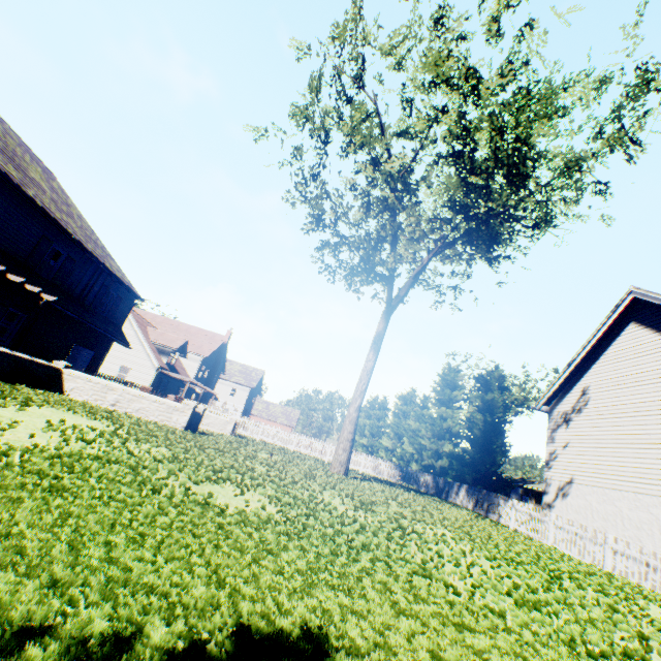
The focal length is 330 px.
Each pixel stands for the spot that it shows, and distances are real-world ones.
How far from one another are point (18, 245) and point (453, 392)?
35800mm

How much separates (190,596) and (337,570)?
1805mm

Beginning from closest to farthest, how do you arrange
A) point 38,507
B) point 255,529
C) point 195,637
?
point 195,637 < point 38,507 < point 255,529

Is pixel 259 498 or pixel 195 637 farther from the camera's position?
pixel 259 498

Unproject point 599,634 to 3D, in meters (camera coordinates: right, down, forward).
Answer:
(3.38, 3.83, 4.16)

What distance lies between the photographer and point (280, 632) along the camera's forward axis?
267cm

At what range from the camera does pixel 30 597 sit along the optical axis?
2.33 metres

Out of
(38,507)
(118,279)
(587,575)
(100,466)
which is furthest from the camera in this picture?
(118,279)

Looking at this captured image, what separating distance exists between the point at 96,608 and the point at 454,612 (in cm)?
357

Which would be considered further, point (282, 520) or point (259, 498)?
point (259, 498)

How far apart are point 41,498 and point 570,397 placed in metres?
18.9

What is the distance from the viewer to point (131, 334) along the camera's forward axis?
30.8 m

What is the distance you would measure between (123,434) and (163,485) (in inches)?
126

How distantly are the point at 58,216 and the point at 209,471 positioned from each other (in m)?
16.7

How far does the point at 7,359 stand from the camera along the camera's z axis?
9969mm

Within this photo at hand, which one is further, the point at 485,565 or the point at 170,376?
the point at 170,376

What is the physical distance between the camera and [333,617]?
3068mm

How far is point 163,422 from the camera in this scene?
11.9 m

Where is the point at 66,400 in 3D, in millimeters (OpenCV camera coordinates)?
(-7535, 1991, 9438)

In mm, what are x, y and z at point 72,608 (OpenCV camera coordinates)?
(-1867, 2017, 2395)

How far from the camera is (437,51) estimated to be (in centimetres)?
1296

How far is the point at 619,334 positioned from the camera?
14.1m

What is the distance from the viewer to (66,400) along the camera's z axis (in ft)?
31.0
